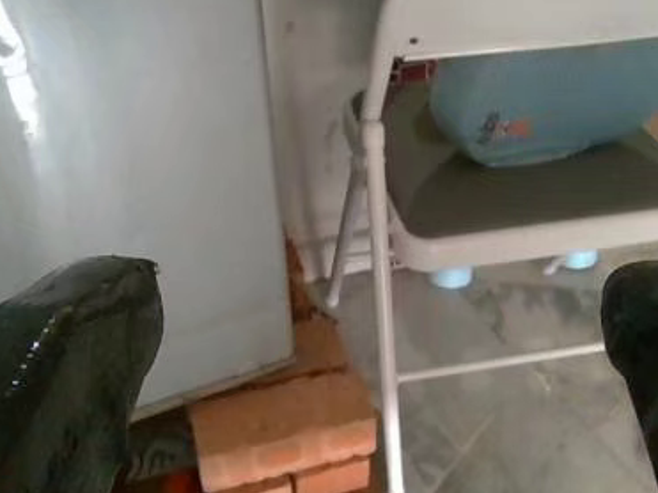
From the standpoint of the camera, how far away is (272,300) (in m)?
0.795

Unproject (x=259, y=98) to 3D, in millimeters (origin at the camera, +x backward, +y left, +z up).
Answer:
(-654, 63, 135)

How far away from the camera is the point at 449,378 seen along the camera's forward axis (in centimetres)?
109.3

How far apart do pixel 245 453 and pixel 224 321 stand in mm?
146

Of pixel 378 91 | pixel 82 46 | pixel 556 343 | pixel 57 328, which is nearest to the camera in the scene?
pixel 57 328

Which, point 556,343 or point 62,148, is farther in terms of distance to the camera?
point 556,343

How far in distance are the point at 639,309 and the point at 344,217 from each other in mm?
886

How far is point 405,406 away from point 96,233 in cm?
56.5

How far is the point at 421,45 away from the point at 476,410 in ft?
1.913

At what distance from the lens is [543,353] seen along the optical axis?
891 mm

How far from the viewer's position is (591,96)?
78.1 centimetres

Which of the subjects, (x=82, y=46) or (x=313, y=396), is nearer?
(x=82, y=46)

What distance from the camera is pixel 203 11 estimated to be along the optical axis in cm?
59.2

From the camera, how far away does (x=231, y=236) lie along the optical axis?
725 mm

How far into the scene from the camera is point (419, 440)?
3.288ft

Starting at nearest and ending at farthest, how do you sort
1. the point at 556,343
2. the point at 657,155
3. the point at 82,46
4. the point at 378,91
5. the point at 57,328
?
the point at 57,328 < the point at 82,46 < the point at 378,91 < the point at 657,155 < the point at 556,343

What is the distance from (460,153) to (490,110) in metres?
0.116

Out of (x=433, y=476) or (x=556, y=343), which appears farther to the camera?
(x=556, y=343)

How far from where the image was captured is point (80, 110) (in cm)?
59.1

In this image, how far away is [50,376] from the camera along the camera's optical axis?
0.067 meters

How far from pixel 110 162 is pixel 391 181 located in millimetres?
337

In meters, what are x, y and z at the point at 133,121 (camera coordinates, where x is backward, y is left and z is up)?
(-0.615, 0.167, 0.107)

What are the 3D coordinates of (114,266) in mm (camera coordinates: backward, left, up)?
(-94, 28, -3)
